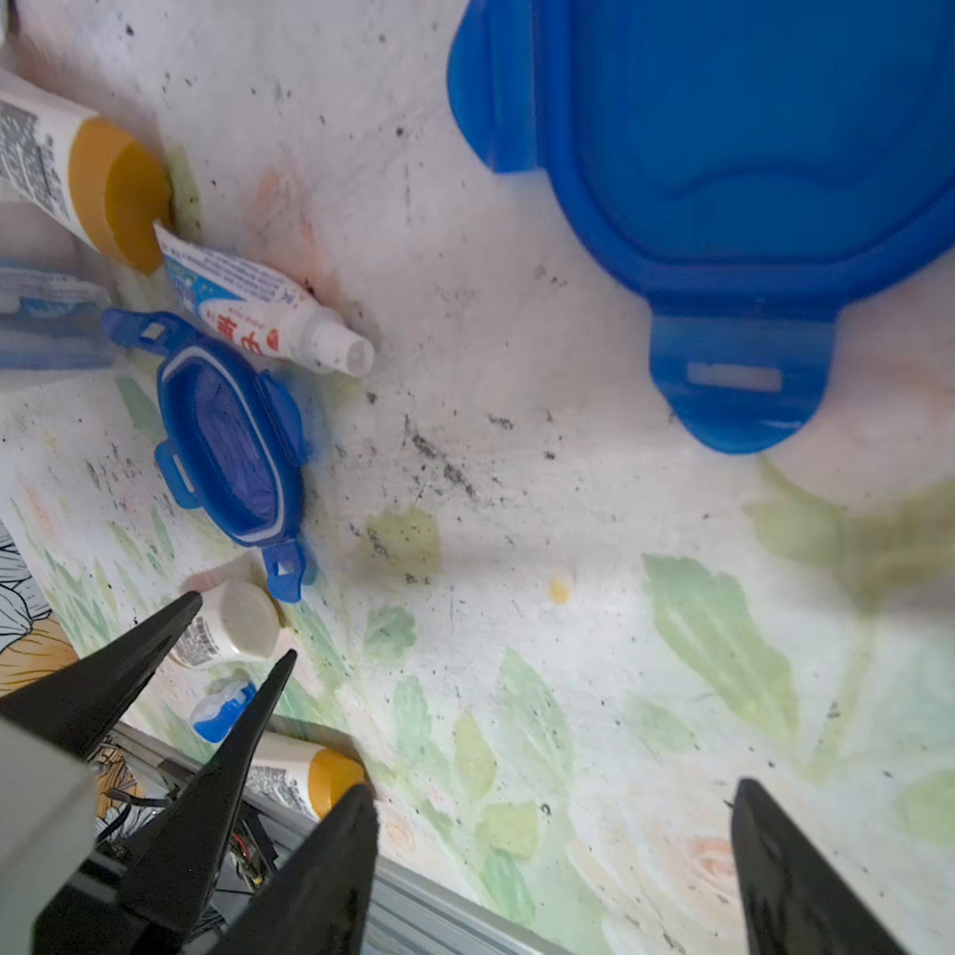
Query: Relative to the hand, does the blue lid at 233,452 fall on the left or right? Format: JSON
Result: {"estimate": "left"}
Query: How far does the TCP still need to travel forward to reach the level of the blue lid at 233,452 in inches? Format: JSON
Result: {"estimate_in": 5.8}
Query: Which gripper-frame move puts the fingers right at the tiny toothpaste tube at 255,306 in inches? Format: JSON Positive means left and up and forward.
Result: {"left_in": 3.7, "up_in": 2.5, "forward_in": 4.4}
